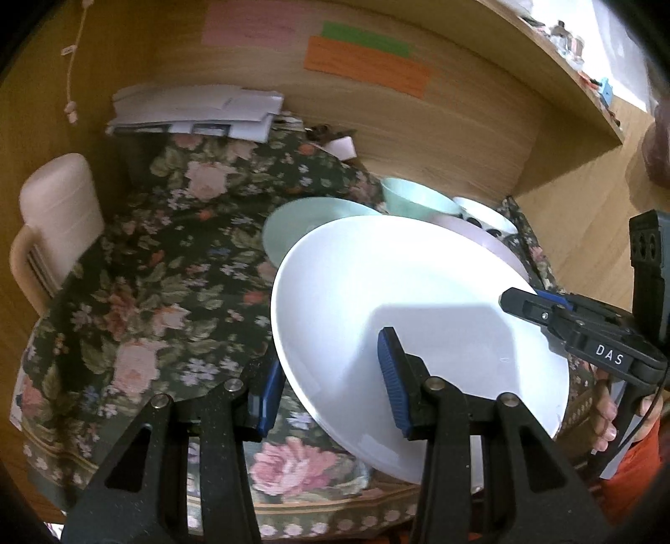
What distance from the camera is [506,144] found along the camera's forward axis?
0.418 m

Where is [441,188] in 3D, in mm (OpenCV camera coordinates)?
(228, -173, 495)

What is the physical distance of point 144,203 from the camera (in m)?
0.250

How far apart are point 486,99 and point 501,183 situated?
0.211 metres

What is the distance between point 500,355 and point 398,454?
105 millimetres

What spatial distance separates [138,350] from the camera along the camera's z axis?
157mm

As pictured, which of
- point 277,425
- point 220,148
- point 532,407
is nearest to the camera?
point 532,407

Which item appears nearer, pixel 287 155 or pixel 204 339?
pixel 204 339

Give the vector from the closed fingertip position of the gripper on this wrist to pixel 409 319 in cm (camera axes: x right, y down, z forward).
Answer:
(4.6, -0.5, 1.9)

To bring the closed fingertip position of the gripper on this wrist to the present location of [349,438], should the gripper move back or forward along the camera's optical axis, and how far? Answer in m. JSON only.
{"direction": "back", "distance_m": 0.051}

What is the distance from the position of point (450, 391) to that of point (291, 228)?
27.8 cm

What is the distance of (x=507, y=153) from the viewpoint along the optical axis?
1.419 feet

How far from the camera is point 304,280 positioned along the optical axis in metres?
0.135

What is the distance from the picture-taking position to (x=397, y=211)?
0.382 meters

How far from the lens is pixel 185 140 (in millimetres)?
228

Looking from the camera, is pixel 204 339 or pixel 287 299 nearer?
pixel 287 299

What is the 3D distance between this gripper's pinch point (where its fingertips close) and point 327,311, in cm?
1.4

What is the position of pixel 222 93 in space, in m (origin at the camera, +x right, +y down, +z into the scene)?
(-0.151, -0.237, 0.260)

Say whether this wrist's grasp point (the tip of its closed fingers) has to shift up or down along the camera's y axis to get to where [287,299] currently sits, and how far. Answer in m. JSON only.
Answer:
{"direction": "up", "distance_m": 0.021}

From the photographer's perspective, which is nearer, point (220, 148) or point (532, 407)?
point (532, 407)

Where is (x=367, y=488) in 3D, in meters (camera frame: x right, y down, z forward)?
(0.024, 0.156, 0.132)

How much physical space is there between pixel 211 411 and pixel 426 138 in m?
0.501

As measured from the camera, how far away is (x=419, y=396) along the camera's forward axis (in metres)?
0.073

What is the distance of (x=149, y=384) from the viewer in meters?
0.141

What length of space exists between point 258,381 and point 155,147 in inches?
11.55

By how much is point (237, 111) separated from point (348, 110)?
214mm

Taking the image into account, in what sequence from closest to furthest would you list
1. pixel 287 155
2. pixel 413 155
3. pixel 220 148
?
1. pixel 220 148
2. pixel 287 155
3. pixel 413 155
